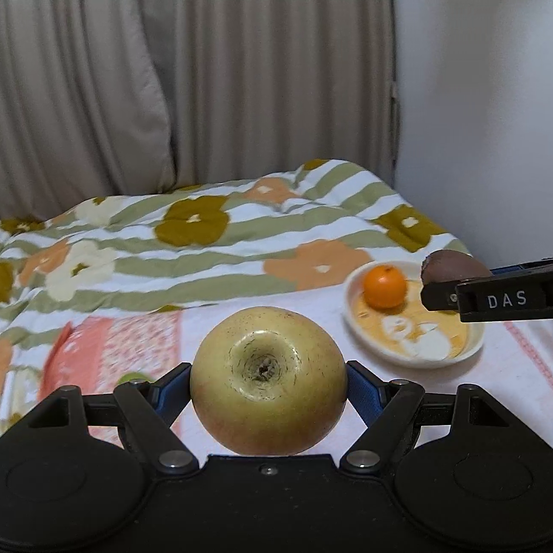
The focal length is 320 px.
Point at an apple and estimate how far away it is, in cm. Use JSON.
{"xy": [268, 379], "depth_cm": 11.7}
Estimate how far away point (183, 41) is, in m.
0.900
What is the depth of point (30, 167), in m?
1.097
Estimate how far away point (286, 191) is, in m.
1.192
